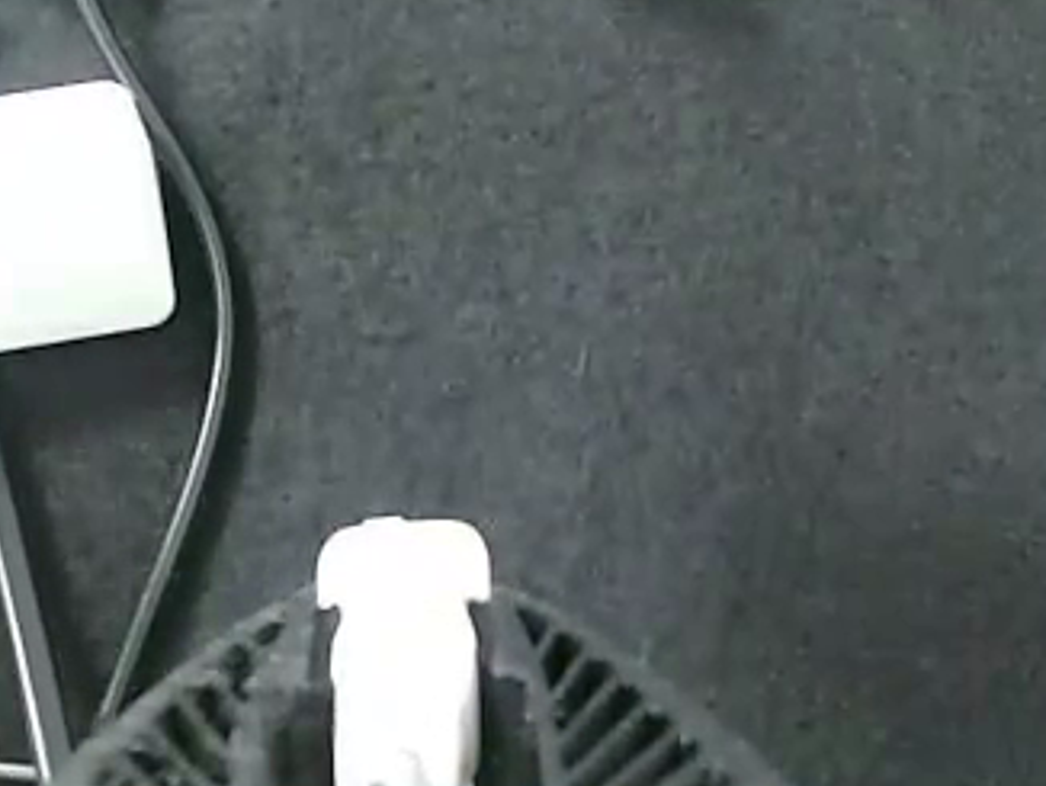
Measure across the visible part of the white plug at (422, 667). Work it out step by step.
True size ≈ 1.2 cm
Edges: (333, 676), (477, 662)
Apparent size = √((477 - 333)² + (676 - 662)²) = 145 px
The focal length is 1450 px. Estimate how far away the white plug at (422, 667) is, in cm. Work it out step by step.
Distance from the camera = focal length × true size / apparent size = 1450 × 1.2 / 145 = 12.0 cm
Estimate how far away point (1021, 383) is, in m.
0.19
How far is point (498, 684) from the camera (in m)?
0.12
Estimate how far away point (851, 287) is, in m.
0.19
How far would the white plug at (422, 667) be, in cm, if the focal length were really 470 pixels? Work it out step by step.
Distance from the camera = focal length × true size / apparent size = 470 × 1.2 / 145 = 3.9 cm
